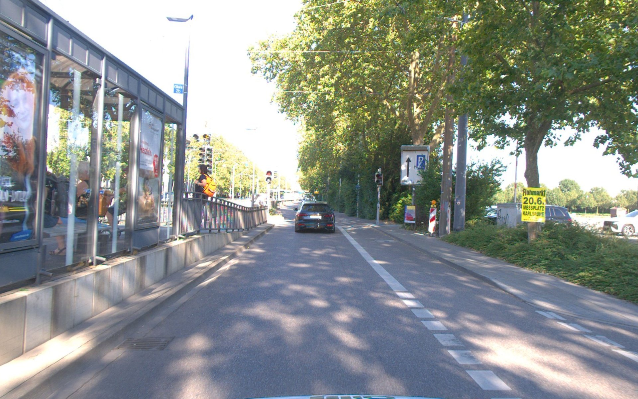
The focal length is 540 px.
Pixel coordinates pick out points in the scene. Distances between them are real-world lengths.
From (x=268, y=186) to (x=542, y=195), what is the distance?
22.3m

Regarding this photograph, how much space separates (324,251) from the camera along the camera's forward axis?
665 inches

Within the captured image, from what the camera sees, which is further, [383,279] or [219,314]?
[383,279]

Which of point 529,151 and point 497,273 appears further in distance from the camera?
point 529,151

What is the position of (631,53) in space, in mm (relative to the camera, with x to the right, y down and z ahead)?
(5875, -2606, 10265)

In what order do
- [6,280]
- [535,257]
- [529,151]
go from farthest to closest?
[529,151] → [535,257] → [6,280]

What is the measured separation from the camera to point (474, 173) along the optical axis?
25.0 m

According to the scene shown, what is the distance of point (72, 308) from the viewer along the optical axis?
5.69 metres

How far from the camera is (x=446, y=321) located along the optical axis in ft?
23.9

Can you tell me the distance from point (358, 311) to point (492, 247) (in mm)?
9814

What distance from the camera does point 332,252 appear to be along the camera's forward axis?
16.6 meters

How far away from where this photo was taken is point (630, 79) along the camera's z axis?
34.0ft

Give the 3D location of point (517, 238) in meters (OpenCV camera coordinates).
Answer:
(5.54, 1.17, 15.40)

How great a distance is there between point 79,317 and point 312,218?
18.1 metres

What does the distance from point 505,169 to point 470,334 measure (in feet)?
66.7

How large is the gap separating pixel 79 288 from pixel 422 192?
22258 mm

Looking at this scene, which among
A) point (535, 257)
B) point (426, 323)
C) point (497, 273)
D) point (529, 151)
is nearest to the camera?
point (426, 323)

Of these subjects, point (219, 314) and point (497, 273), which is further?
point (497, 273)

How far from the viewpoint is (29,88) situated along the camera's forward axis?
4947mm

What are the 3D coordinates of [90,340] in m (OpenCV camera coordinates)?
(-2.42, 1.42, 5.55)

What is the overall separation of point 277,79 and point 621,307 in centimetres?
2413

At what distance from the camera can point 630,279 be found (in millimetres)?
9743

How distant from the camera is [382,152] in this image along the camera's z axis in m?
38.7
